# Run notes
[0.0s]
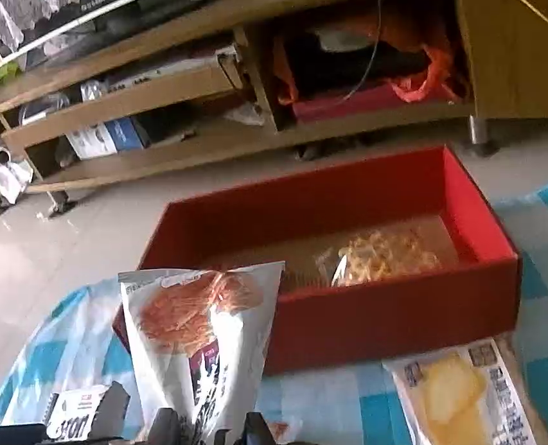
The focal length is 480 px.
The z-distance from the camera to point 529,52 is 68.6 cm.
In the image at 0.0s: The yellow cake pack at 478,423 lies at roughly 24.7 cm from the camera.
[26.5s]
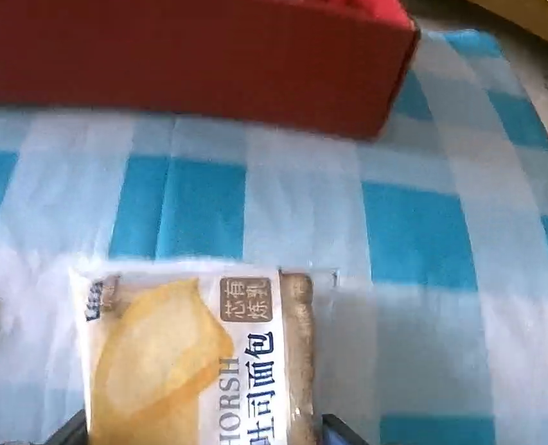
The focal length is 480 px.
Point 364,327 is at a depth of 18.7 cm.
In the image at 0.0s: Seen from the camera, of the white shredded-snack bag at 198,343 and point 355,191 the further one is point 355,191.
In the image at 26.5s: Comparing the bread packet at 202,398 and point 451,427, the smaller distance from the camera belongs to the bread packet at 202,398.
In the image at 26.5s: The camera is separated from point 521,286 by 21.4 cm.
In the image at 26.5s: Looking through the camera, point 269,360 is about 13.1 cm away.
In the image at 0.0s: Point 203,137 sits 107.2 cm from the camera.
